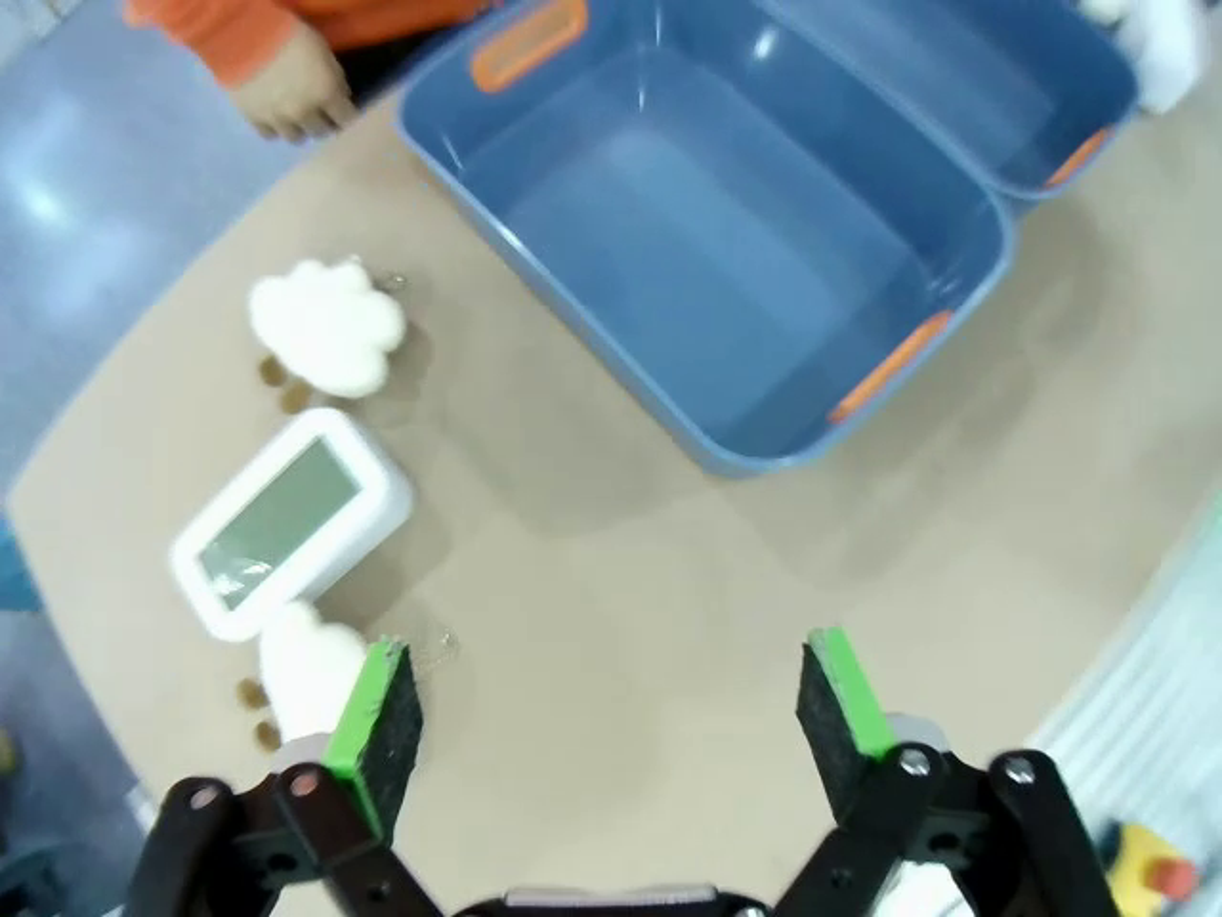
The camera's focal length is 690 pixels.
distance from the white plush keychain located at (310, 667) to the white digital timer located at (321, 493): 9.0 centimetres.
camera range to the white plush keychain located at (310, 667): 32.0 centimetres.
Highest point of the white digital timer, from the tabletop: 4.5 centimetres.
